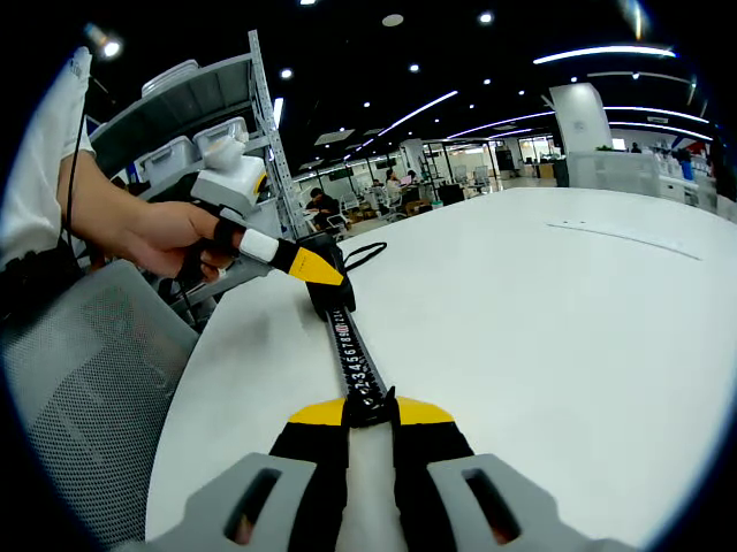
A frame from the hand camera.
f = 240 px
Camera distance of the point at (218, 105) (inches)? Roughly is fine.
Around 40 inches.

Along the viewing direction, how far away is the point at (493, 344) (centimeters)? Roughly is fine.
Around 15 centimeters.

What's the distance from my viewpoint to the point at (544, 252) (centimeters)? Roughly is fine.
Around 25 centimeters.

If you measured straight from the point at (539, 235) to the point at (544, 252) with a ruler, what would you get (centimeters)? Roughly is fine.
Around 8 centimeters.

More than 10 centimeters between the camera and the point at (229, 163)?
Yes.

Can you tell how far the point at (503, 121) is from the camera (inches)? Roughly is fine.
Around 178 inches.

